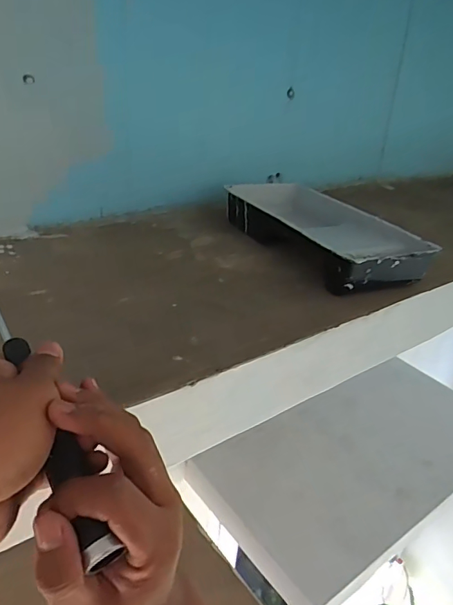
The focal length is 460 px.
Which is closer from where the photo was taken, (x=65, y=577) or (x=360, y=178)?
(x=65, y=577)

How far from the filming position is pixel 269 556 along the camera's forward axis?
878 millimetres

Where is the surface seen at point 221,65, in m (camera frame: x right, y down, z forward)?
(-0.009, -0.395, 0.776)

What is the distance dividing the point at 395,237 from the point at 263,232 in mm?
179

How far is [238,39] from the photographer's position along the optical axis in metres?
0.78

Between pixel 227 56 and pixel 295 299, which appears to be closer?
pixel 295 299

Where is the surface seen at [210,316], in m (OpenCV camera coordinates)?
(-0.017, 0.015, 0.498)

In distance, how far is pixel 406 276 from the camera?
21.81 inches

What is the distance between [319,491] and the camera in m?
0.94

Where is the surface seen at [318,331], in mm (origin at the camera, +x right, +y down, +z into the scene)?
(95, 30, 481)

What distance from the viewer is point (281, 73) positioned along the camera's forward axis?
823 mm

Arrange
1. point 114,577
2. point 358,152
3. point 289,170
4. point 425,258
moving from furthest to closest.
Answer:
1. point 358,152
2. point 289,170
3. point 425,258
4. point 114,577

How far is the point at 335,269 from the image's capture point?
0.55 m

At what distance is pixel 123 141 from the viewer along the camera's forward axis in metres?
0.71

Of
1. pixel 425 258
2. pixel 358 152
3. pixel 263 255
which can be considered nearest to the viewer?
pixel 425 258

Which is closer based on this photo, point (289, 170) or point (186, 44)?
point (186, 44)

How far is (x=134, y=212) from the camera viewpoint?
73.5cm

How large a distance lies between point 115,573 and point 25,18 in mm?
596

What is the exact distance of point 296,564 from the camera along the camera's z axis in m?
0.85

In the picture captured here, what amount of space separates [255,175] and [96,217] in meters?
0.33

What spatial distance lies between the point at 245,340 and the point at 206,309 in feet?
0.25

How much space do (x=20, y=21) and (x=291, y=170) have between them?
0.52 m

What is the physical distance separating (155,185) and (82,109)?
0.17m
